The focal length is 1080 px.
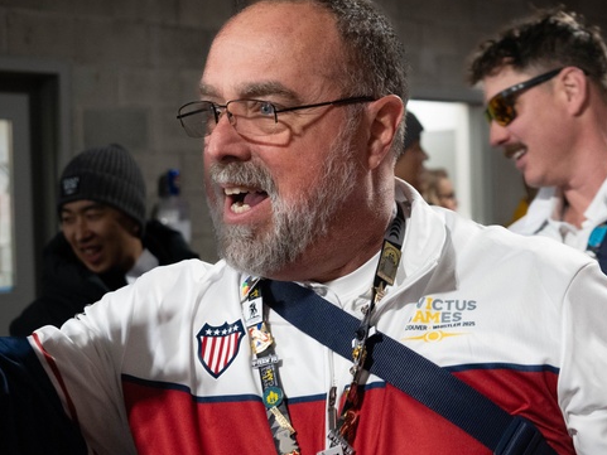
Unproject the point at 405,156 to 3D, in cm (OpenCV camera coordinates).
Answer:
(34, -24, 376)

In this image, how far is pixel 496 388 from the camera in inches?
60.9

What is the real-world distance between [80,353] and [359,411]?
44 centimetres

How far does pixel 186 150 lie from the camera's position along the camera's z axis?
20.3ft

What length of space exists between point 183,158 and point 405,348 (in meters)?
4.74

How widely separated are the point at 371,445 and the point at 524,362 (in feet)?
0.83

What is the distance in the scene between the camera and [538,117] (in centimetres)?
292

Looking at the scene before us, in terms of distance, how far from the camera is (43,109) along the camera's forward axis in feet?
18.6

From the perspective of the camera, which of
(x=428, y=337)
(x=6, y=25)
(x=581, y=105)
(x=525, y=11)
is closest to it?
(x=428, y=337)

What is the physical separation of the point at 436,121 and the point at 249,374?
702cm

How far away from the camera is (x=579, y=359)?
1.55 m

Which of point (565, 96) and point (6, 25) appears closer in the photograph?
point (565, 96)

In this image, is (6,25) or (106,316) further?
(6,25)

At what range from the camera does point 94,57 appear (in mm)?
5751

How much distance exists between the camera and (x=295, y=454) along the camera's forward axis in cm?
148

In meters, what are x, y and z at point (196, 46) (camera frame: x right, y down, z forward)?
(-0.62, -1.04, 6.25)

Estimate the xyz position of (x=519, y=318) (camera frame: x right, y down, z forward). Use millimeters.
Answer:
(306, 131, 1585)

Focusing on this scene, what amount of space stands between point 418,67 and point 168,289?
245 inches

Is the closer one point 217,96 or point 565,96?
point 217,96

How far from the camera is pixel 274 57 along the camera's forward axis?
1.68 metres

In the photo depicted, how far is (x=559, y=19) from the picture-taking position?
117 inches

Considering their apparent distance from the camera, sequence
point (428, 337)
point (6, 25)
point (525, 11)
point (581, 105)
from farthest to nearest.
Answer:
point (525, 11) → point (6, 25) → point (581, 105) → point (428, 337)
